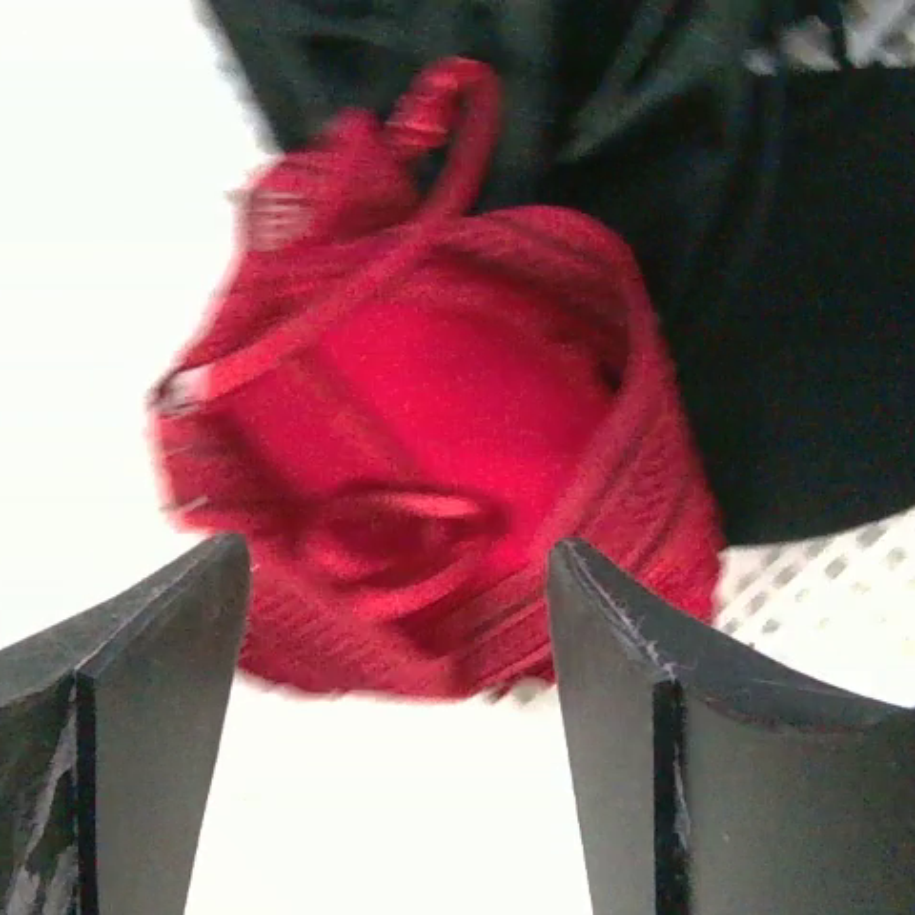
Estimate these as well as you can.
the bag located at x=416, y=410 forward separation from the jaw tips along the gripper's axis	0.061 m.
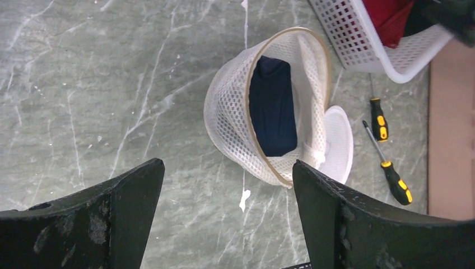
the blue fabric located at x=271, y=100 forward separation from the jaw tips along the gripper's axis	0.168 m.
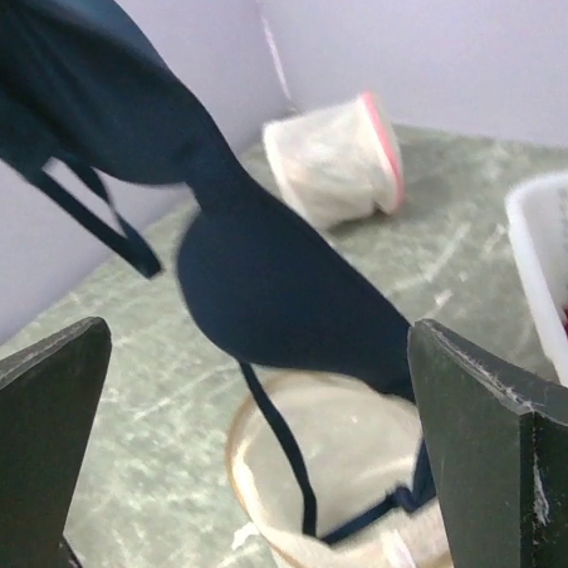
the blue fabric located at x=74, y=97 forward separation from the jaw tips along the gripper's axis	0.121 m.
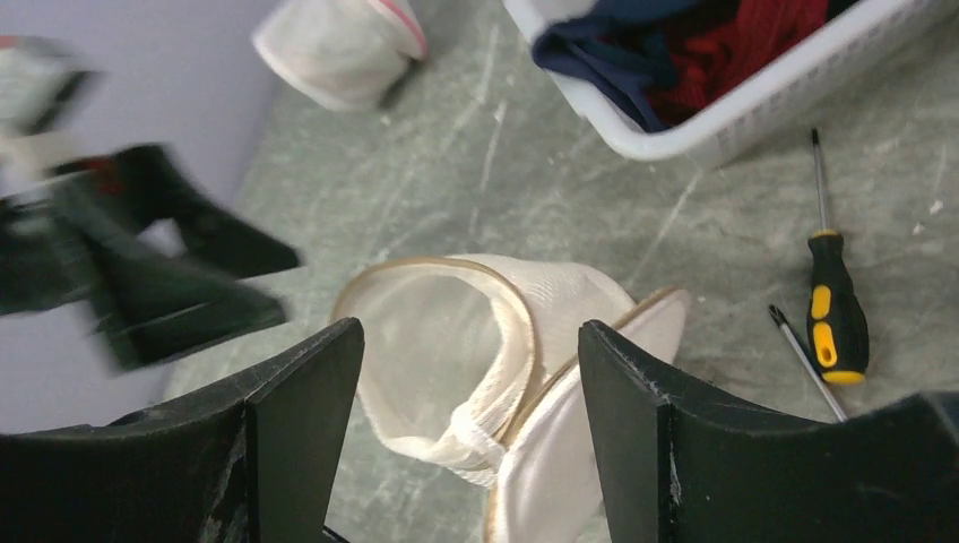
the thin metal rod located at x=817, y=149 forward separation from the jaw tips along the gripper's axis	0.172 m.
